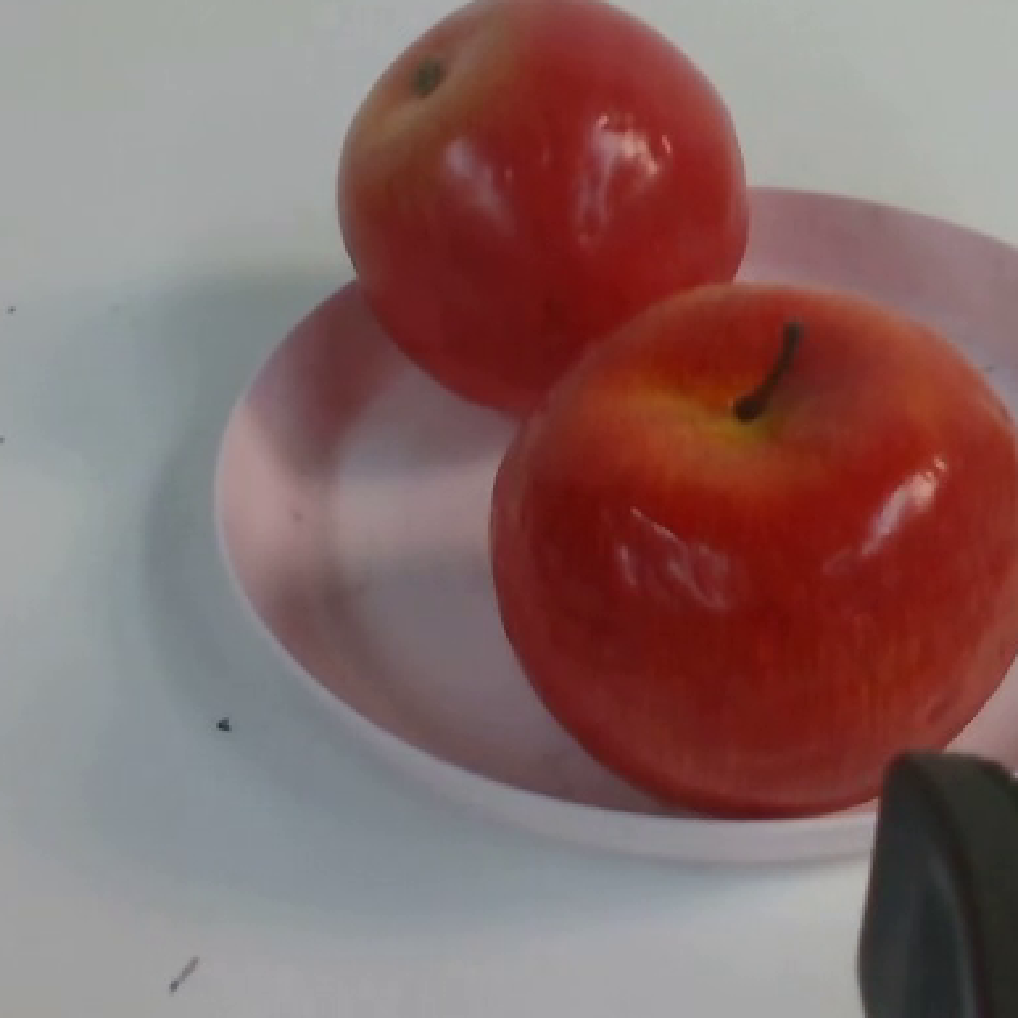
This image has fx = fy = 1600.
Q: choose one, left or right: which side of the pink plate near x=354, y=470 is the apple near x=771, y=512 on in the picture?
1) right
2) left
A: 1
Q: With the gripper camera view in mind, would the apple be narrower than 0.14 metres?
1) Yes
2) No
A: 1
